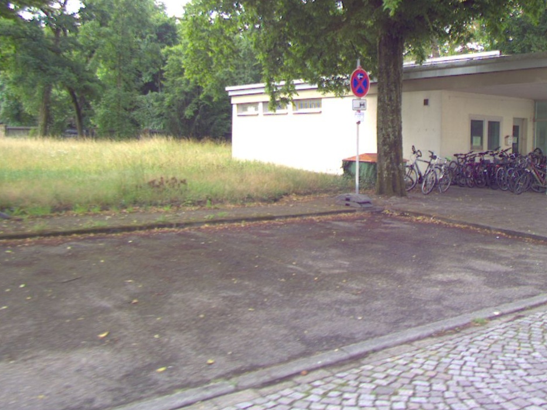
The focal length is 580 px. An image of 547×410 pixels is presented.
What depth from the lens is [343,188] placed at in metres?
14.7

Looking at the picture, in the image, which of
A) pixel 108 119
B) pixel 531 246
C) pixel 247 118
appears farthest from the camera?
pixel 108 119

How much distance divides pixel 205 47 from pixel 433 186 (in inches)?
297

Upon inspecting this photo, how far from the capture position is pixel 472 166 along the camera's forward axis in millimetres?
17768

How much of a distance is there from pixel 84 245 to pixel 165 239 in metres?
1.11

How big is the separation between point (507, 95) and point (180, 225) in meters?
15.1

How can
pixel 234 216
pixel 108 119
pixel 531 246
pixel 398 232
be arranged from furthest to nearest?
pixel 108 119 → pixel 234 216 → pixel 398 232 → pixel 531 246

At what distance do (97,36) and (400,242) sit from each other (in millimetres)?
42362

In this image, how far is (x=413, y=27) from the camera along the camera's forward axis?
13.3 metres

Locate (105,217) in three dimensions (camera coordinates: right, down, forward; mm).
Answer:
(-2687, 173, 9667)

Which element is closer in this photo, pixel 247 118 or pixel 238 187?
pixel 238 187

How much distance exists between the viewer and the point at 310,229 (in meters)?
9.48

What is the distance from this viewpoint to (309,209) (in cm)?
1113

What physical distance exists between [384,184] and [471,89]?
24.1ft

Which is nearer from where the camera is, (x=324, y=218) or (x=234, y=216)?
(x=234, y=216)

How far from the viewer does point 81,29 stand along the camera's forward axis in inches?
1741

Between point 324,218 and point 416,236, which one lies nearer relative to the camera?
point 416,236

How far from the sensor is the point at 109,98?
148 feet

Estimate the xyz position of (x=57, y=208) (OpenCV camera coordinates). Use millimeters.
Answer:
(-3600, 38, 10062)

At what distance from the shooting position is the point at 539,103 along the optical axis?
80.1 ft

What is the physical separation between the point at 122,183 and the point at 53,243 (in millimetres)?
3346

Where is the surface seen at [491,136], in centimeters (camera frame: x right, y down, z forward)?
(801, -240, 2073)

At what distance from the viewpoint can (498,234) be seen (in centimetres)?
962
